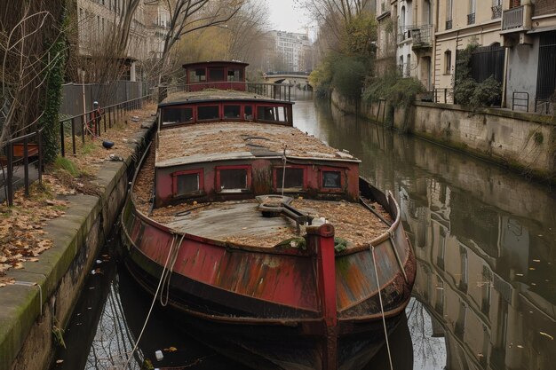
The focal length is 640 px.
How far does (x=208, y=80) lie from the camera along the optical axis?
84.4ft

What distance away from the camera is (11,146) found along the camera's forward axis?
9164 mm

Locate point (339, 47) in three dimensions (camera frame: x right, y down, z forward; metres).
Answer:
(5.48, -12.22, 57.16)

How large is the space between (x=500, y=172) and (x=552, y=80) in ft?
12.6

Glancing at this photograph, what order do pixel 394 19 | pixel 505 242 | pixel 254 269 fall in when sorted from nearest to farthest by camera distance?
pixel 254 269, pixel 505 242, pixel 394 19

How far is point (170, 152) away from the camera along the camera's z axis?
11.9m

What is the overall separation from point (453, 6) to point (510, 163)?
13.5 m

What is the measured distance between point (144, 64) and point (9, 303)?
38385 millimetres

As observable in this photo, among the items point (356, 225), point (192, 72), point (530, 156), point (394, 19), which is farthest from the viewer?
point (394, 19)

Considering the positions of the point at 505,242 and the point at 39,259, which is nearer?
the point at 39,259

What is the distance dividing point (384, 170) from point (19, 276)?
18607 mm

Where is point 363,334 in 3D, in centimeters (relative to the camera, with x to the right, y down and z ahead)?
(96, 168, 725)

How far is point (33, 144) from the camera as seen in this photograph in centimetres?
1252

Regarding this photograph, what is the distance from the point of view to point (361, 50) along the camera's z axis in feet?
179

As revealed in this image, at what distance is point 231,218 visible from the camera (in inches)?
363

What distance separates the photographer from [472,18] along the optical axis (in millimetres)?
30766

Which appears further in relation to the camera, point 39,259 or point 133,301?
point 133,301

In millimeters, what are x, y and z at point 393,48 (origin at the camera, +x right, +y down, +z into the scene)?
(8306, -9878, 46500)

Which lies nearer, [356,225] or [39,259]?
[39,259]

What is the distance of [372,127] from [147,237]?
33.9 metres

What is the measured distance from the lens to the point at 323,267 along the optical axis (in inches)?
274

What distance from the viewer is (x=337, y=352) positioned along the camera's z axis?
698 cm

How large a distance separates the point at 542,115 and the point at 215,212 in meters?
14.1
